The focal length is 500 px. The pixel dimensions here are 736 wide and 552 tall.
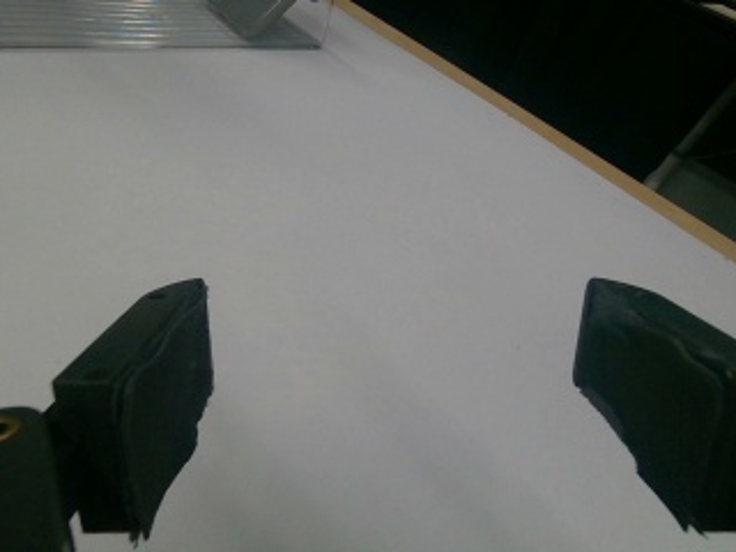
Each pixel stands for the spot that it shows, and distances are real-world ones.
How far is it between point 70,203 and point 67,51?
0.143 m

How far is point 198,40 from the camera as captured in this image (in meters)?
0.351

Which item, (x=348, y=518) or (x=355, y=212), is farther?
(x=355, y=212)

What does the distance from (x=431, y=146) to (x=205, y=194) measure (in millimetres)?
175

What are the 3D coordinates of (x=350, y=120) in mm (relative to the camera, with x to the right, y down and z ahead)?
(-12, -105, 339)

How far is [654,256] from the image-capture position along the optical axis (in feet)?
1.096

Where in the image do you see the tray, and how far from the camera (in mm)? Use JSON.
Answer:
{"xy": [127, 24], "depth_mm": 333}

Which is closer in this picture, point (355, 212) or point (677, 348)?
point (677, 348)

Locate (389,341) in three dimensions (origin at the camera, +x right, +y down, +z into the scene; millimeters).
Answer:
(9, 27, 206)

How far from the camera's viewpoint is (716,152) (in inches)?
61.12

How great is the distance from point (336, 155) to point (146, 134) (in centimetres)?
10.6

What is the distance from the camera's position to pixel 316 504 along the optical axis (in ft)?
0.488

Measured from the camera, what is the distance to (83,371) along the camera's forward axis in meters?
0.062

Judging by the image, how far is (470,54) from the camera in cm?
150.4

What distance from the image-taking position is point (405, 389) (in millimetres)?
190

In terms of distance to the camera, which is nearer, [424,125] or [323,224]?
[323,224]

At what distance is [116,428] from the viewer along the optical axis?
2.37 inches
